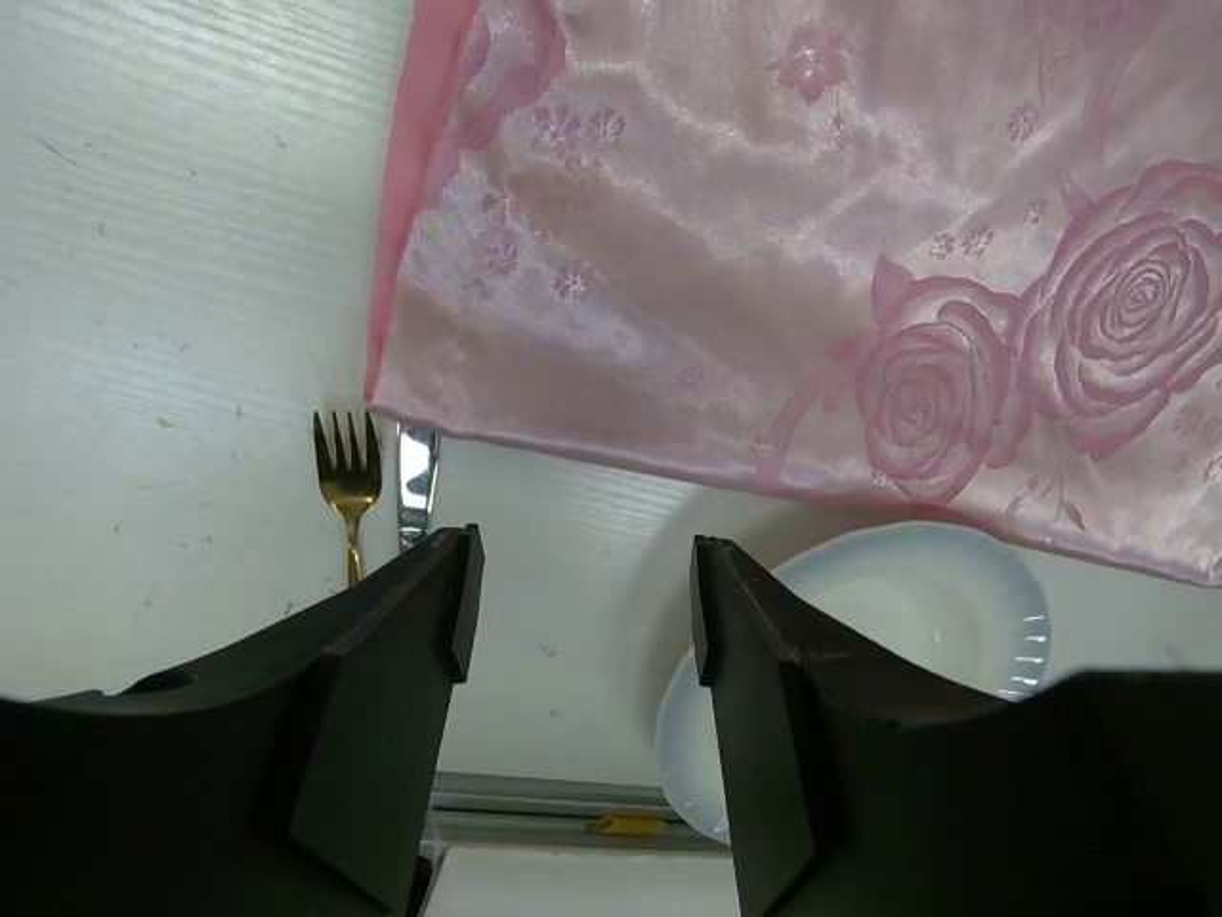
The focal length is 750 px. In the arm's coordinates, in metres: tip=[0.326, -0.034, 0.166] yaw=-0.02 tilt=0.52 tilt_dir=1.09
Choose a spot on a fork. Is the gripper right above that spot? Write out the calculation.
Fork: at (348, 478)
Where the gripper would land: (501, 350)
Gap right in the picture: about -0.062 m
Gap up in the picture: about -0.049 m
Picture right, in the arm's axes = (cos(yaw), sin(yaw)) = (cos(-0.02), sin(-0.02)) = (1.000, -0.020)
Picture up, in the arm's axes = (-sin(yaw), cos(yaw)) = (0.020, 1.000)
Move = gap right * picture right + gap up * picture up = -0.062 * (1.000, -0.020) + (-0.049) * (0.020, 1.000) = (-0.063, -0.048) m
Target = tip + move = (0.326, -0.034) + (-0.063, -0.048) = (0.263, -0.082) m
Distance to move = sqrt((-0.063)^2 + (-0.048)^2) = 0.079 m
Lined up (within 0.02 m)? 0.079 >= 0.02, so no
